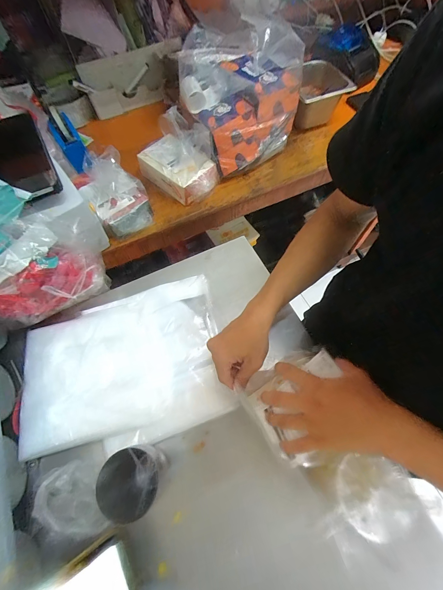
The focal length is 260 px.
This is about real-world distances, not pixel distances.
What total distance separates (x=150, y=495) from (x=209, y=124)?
68.4 cm

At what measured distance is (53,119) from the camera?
0.671 m

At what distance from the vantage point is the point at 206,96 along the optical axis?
63.0 cm

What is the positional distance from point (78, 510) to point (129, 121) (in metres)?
0.970

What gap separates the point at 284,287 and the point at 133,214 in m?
0.397

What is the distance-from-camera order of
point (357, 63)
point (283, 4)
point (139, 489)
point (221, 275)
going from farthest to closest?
1. point (283, 4)
2. point (357, 63)
3. point (221, 275)
4. point (139, 489)

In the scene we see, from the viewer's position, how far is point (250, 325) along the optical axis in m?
0.373

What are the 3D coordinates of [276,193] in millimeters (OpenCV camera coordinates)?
(147, -273, 699)

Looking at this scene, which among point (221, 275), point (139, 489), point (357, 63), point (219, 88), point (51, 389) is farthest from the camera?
point (357, 63)

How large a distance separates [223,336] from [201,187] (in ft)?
1.359

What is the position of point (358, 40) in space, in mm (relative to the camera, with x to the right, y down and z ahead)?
(442, -824, 843)

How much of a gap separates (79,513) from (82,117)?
1.000 meters

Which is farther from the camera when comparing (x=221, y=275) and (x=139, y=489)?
(x=221, y=275)

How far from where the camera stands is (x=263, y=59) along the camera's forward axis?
58.5cm

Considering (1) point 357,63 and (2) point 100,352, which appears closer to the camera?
(2) point 100,352

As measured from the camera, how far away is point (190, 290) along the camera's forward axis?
1.672 feet

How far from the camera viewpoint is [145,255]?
66.7cm

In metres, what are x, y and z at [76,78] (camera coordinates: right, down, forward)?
(-0.420, -0.629, 0.757)

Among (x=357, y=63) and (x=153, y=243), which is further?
(x=357, y=63)

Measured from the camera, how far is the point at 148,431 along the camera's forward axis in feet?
1.343

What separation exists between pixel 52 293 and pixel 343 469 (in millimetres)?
497

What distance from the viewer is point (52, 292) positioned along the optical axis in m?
0.449

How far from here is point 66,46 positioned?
77.6cm
